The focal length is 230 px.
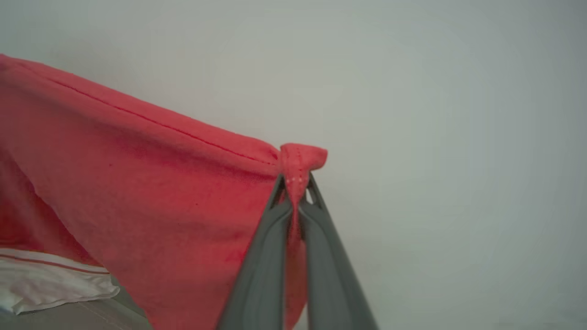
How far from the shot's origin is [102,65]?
28.0 centimetres

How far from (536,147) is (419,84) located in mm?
125

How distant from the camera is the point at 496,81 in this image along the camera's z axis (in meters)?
0.192

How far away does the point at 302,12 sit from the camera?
210 millimetres

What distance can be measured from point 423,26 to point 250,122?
0.624ft

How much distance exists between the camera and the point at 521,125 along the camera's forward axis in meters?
0.197

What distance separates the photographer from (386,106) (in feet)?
0.720

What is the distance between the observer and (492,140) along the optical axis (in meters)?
0.207

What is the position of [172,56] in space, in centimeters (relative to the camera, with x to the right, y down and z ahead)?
(-13.7, -12.2, 25.4)

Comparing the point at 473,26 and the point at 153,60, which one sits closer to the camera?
the point at 473,26

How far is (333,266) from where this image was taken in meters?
0.061

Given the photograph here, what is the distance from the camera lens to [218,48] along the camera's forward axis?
239mm

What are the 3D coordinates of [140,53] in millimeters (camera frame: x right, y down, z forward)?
(-181, -131, 262)

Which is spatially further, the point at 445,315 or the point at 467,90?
the point at 445,315

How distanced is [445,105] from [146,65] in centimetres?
32.9

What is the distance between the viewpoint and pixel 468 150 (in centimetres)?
21.5

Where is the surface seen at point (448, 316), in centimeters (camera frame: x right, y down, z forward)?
(20.4, 20.1, 28.3)

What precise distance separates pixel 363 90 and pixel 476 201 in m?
0.165

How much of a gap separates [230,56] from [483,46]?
0.237 meters

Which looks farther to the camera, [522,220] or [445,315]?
[445,315]

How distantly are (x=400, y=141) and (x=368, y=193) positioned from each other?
67mm
